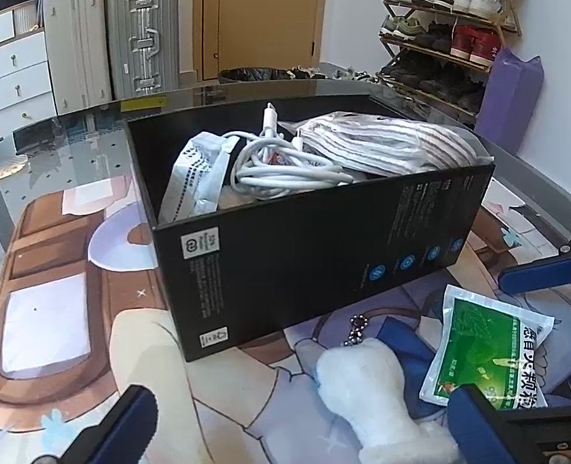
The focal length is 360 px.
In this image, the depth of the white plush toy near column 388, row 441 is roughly 108 mm.
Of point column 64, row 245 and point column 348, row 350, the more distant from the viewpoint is point column 64, row 245.
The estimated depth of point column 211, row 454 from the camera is 119 mm.
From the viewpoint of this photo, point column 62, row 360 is 146 mm away.
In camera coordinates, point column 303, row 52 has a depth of 2488 mm.
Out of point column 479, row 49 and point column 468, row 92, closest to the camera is point column 479, row 49.
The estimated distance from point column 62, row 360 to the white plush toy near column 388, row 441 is 153 mm.
